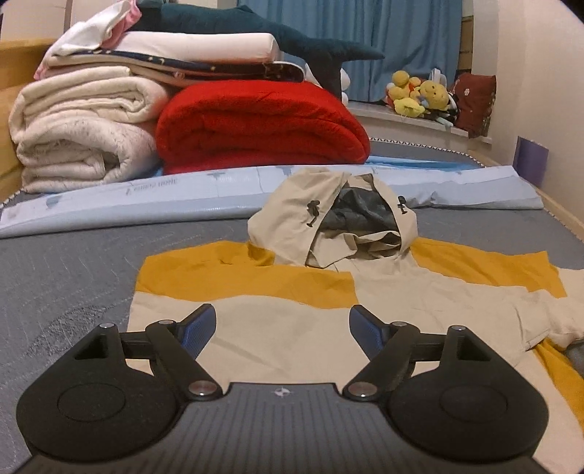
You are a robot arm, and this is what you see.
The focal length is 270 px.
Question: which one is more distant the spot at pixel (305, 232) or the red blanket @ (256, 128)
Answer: the red blanket @ (256, 128)

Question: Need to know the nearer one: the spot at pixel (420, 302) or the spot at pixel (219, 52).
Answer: the spot at pixel (420, 302)

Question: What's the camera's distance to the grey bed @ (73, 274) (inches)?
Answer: roughly 13.6 inches

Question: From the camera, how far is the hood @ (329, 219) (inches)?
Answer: roughly 16.9 inches

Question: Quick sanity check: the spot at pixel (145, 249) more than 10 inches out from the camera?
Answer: yes

